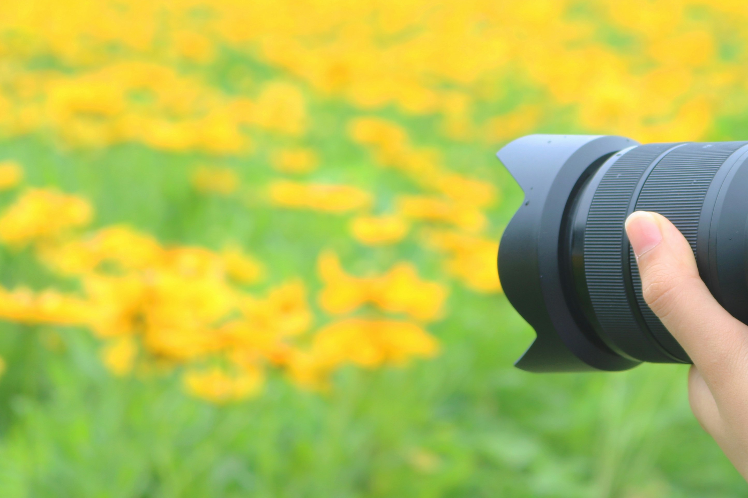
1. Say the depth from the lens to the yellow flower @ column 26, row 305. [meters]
Approx. 0.677 m.
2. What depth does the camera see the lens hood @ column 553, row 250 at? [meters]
Approx. 0.540 m.
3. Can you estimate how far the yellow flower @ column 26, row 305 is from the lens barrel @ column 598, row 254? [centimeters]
Approx. 28.6 cm.
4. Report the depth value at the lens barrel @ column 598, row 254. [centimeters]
Approx. 53.3 cm.
